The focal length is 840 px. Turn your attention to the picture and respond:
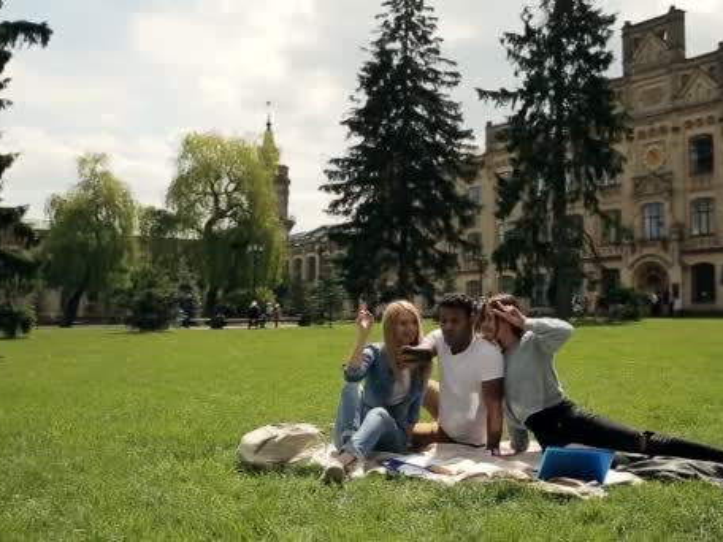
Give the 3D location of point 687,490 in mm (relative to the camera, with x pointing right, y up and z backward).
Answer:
(2184, -1473, -5541)

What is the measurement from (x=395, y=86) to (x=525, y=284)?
9.94m

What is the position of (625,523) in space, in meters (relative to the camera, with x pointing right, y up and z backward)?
(1.55, -1.48, -4.86)

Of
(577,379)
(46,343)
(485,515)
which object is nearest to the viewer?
(485,515)

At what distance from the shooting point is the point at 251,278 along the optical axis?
50352 mm

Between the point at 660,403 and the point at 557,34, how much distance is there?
26.4m

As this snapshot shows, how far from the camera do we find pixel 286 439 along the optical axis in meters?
6.79

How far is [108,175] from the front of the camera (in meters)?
53.5

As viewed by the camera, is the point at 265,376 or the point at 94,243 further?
the point at 94,243

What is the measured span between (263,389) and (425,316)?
39143 millimetres

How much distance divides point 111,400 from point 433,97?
26107 millimetres

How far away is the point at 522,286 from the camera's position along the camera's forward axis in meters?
33.0

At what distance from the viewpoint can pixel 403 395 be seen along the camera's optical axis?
7.14 m

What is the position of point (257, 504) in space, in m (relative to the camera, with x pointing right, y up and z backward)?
(-0.67, -1.51, -5.48)

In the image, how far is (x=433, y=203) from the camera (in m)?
34.5

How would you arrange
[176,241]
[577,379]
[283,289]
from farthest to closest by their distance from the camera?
[283,289]
[176,241]
[577,379]

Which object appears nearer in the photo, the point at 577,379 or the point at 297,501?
the point at 297,501

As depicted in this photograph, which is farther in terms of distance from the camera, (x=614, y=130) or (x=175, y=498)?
(x=614, y=130)

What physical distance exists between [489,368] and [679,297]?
4198 centimetres

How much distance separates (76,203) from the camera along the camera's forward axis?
53161 millimetres

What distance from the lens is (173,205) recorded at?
165 ft

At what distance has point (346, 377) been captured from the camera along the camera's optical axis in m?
6.96

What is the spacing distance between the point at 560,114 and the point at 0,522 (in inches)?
1229
